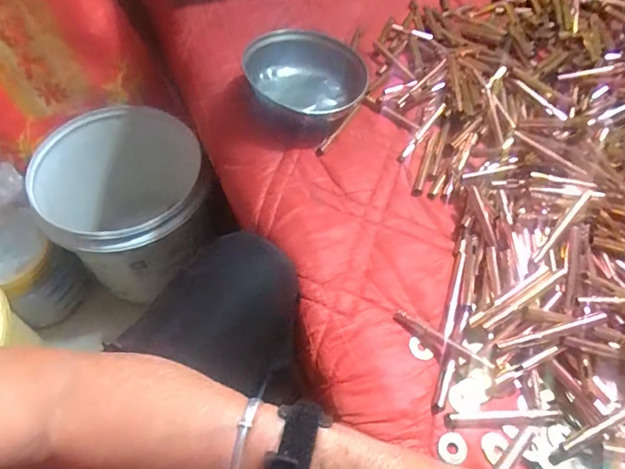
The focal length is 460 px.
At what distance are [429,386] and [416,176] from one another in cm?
22.2

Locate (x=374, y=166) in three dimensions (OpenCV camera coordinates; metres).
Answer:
(0.068, -0.074, 0.495)

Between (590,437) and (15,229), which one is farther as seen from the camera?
(15,229)

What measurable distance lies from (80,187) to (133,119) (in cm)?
22.2

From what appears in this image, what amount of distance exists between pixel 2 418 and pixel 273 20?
611 millimetres

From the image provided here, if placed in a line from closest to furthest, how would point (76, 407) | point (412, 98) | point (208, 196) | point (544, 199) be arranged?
1. point (76, 407)
2. point (544, 199)
3. point (412, 98)
4. point (208, 196)

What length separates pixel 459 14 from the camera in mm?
654

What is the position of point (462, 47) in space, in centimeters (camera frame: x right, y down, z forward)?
(19.4, -24.1, 58.9)

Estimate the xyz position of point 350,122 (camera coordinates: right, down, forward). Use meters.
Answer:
(0.044, -0.130, 0.529)

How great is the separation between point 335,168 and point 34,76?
566mm

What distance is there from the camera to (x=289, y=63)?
1.815 ft

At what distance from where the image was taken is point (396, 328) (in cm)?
40.3

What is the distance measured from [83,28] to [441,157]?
76.1 centimetres

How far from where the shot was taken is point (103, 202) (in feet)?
3.031

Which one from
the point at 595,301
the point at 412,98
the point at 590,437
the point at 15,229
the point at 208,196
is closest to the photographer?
the point at 590,437

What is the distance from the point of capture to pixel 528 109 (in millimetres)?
538

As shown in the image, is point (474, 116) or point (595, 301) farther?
point (474, 116)

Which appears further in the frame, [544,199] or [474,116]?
[474,116]

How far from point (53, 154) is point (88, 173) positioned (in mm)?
67

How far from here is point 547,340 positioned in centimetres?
37.6

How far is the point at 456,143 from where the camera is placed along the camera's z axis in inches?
20.16

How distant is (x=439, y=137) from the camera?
0.518 meters

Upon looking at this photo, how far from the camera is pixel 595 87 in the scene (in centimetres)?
54.0
